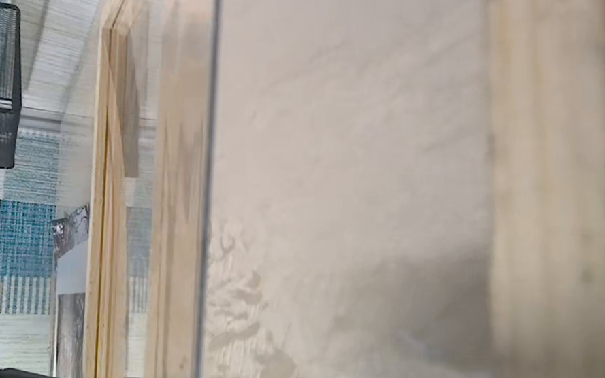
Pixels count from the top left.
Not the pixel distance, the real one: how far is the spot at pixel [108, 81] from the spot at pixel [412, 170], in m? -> 0.328 metres.
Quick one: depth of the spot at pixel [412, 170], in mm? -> 111 millimetres.
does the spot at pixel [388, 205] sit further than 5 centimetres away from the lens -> Yes.
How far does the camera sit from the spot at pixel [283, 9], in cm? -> 16.3 centimetres.
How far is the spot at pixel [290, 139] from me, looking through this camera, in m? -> 0.151 metres.
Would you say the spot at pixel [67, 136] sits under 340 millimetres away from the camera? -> No.
